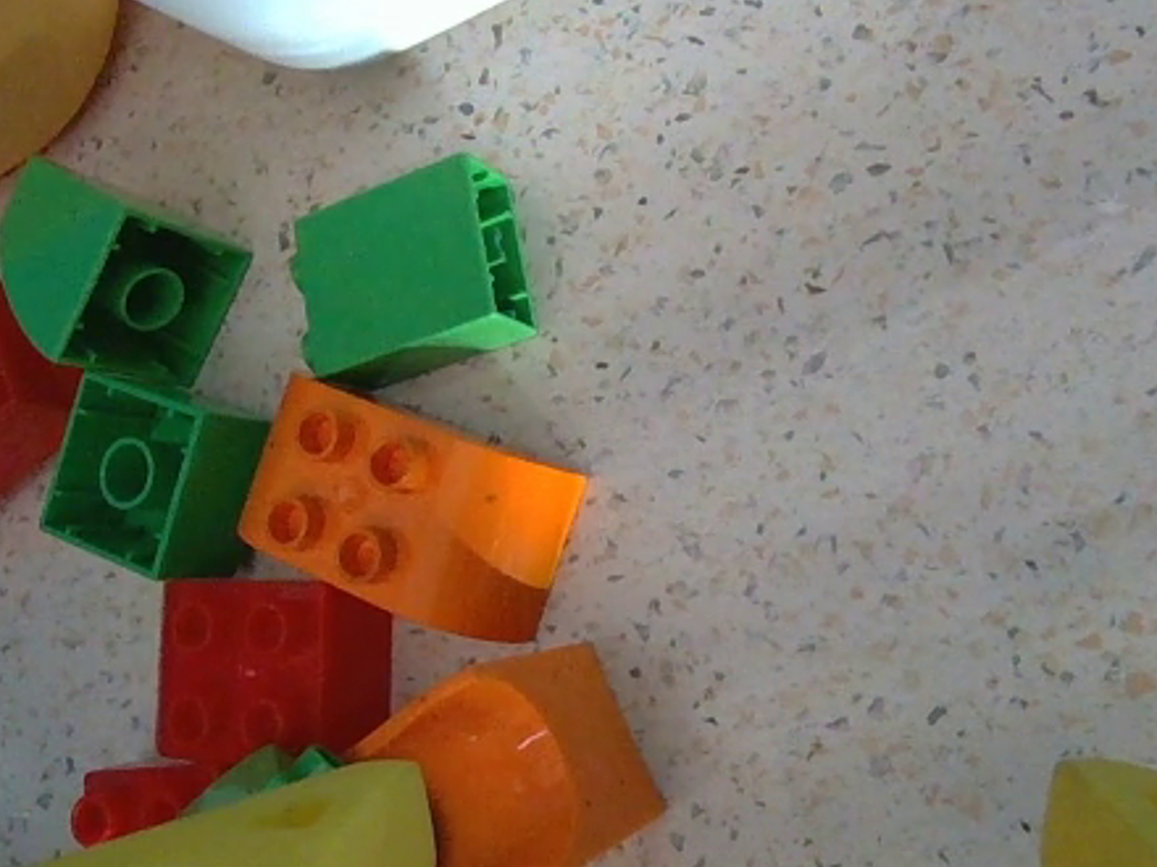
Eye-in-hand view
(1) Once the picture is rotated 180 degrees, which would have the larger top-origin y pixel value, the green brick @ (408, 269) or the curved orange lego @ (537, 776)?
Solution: the green brick
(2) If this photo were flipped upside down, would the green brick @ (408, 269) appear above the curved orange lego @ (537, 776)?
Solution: no
